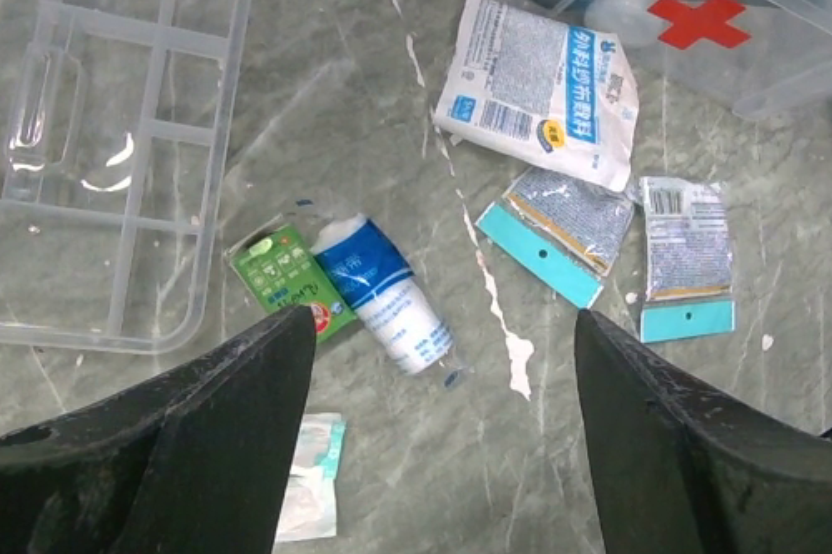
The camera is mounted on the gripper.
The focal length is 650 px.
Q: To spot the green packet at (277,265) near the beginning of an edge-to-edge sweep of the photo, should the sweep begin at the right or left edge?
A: Left
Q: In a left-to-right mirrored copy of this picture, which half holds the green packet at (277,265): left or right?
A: Right
